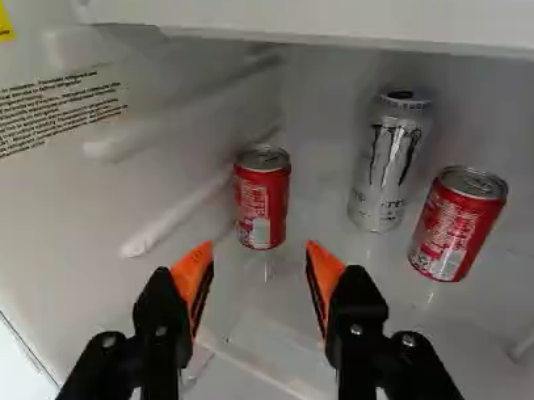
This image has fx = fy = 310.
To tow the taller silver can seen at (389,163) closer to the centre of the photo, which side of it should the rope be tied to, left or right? left
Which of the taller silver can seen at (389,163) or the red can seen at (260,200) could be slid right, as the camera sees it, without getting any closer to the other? the taller silver can
